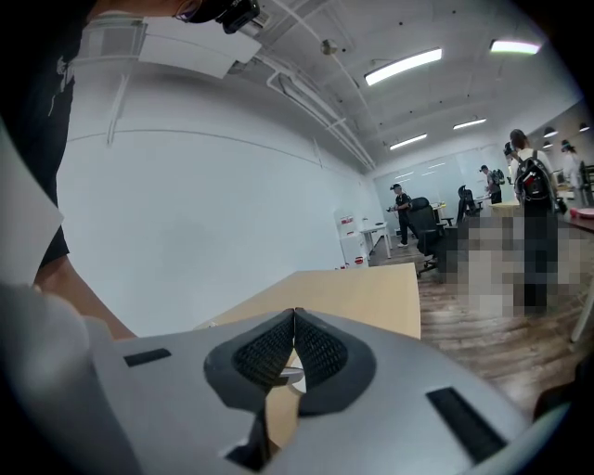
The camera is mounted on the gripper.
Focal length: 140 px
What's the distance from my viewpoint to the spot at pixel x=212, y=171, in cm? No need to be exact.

roughly 86 cm

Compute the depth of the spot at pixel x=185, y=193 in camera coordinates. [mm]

roughly 712 mm

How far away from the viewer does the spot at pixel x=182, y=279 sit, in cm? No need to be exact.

roughly 64 cm

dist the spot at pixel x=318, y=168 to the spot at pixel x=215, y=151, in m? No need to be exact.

roughly 1.57 m

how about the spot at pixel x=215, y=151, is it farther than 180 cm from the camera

nope

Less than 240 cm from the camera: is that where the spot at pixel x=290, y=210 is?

yep

